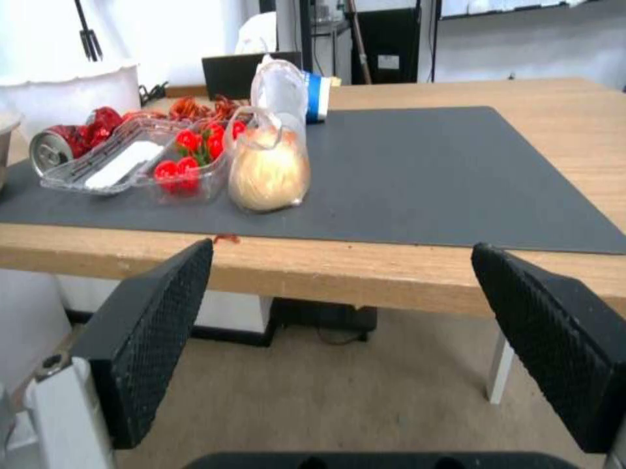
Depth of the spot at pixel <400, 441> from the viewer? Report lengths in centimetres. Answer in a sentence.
The spot at pixel <400, 441> sits about 89.3 centimetres away.
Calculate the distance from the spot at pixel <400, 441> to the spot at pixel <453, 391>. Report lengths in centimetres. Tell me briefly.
Looks like 23.3 centimetres.
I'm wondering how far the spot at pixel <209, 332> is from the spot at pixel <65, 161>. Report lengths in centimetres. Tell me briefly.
Around 88.0 centimetres, point to point.
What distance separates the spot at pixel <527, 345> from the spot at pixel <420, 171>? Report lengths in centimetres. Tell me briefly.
Roughly 26.9 centimetres in a straight line.
